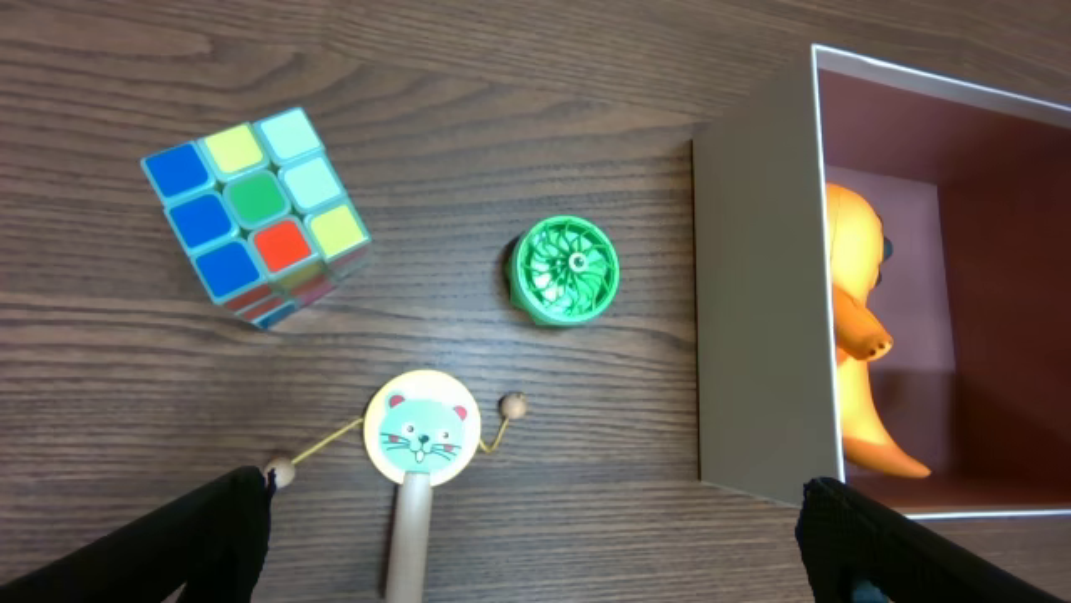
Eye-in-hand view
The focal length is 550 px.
Width across the green wheel, please. Reply in plain English.
roughly 5.3cm
which one is more distant the colour cube or the orange toy
Reply in plain English.
The orange toy lies farther out.
